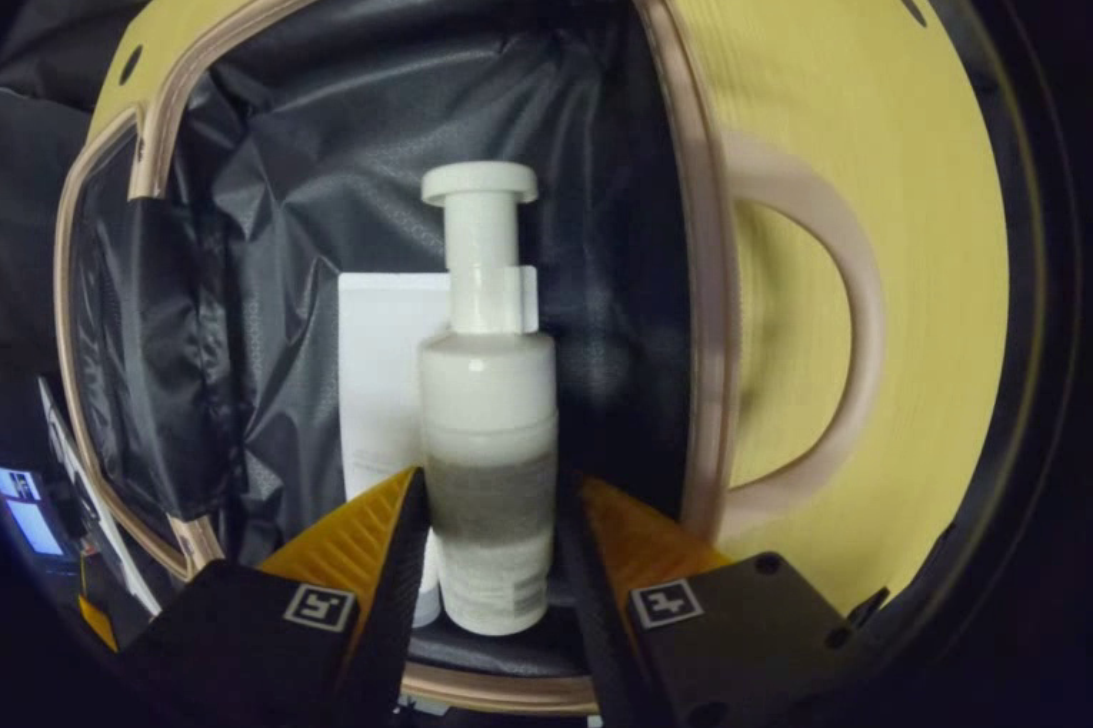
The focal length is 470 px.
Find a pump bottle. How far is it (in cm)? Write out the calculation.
Position in the image: (486, 394)
Opposite edges: (419, 399), (557, 397)
Span in pixels = sqrt((557 - 419)^2 + (399 - 397)^2) = 138 px
Actual span: about 3.4 cm
Distance from the camera = focal length * actual span / span in pixels = 470 * 3.4 / 138 = 11.6 cm
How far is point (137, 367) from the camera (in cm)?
19.2
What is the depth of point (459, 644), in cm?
15.1
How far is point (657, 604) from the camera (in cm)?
6.3
